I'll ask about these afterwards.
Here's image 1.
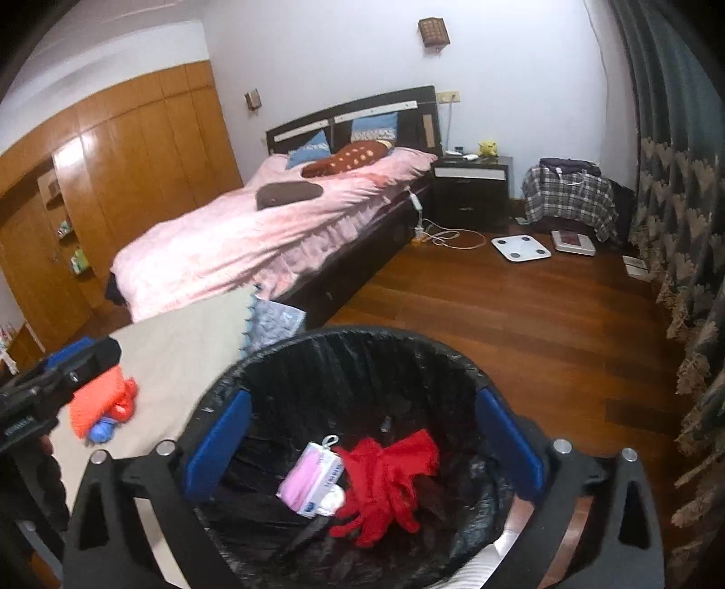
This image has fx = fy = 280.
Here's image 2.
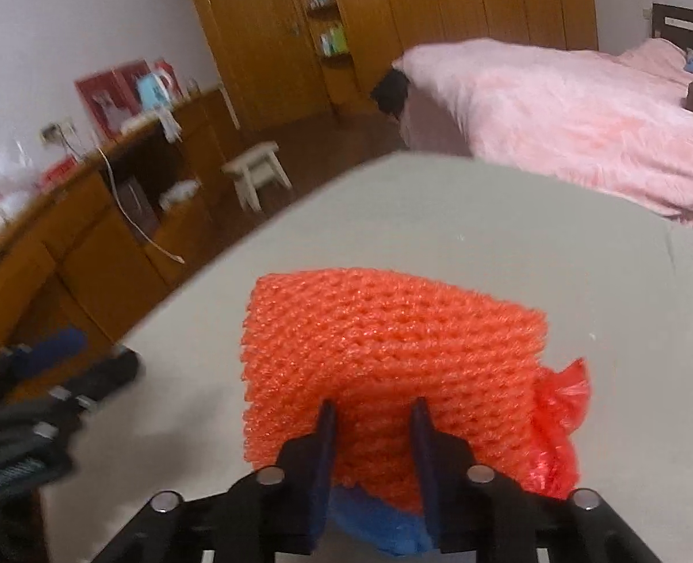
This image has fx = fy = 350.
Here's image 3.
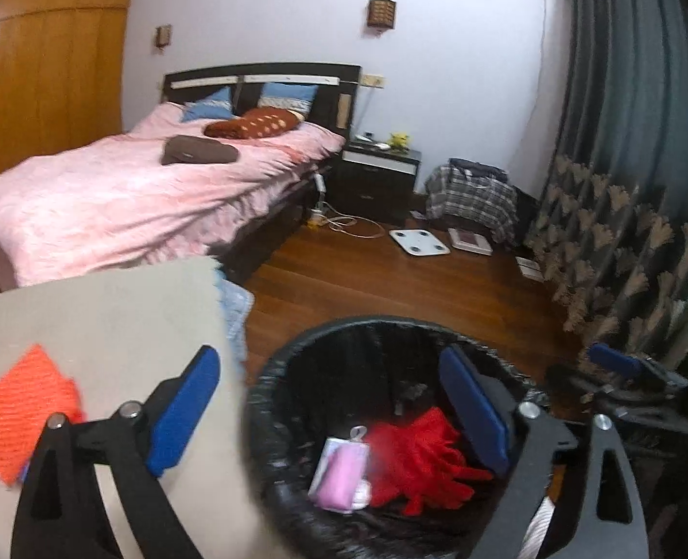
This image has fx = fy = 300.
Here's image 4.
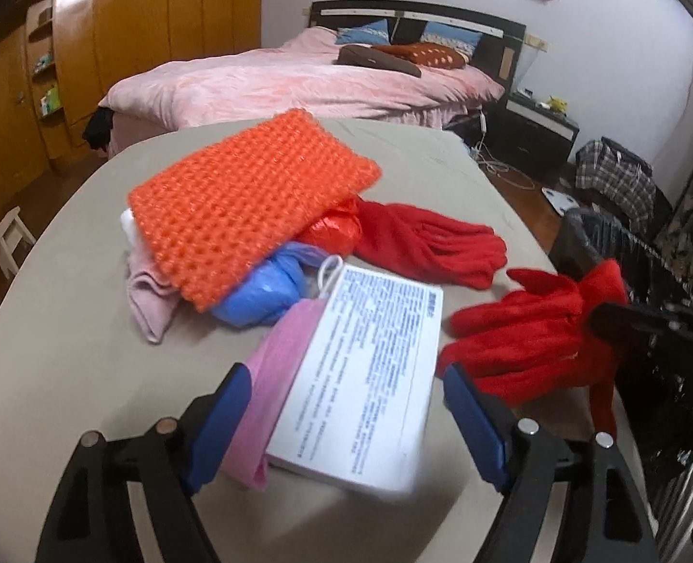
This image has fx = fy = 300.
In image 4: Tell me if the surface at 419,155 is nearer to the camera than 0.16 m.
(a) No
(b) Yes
(a) No

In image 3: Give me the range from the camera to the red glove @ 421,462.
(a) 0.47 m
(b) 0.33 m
(b) 0.33 m

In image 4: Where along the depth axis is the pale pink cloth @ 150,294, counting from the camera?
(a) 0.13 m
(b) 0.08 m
(a) 0.13 m

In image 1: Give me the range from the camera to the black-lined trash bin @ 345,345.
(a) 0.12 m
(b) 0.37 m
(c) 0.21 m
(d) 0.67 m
(b) 0.37 m

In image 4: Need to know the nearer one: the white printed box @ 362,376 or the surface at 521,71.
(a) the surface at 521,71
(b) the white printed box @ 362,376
(b) the white printed box @ 362,376

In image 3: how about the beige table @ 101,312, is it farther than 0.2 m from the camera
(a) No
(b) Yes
(b) Yes

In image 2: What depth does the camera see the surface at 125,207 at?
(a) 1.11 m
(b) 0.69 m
(a) 1.11 m

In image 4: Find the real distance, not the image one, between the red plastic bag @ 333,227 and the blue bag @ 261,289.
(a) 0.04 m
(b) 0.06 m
(b) 0.06 m

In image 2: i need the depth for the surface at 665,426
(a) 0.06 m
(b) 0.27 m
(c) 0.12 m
(c) 0.12 m

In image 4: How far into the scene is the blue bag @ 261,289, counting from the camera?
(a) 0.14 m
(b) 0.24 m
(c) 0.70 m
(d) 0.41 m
(a) 0.14 m

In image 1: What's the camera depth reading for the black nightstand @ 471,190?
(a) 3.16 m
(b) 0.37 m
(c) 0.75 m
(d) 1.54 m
(d) 1.54 m

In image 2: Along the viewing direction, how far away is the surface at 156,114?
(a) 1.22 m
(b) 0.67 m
(a) 1.22 m

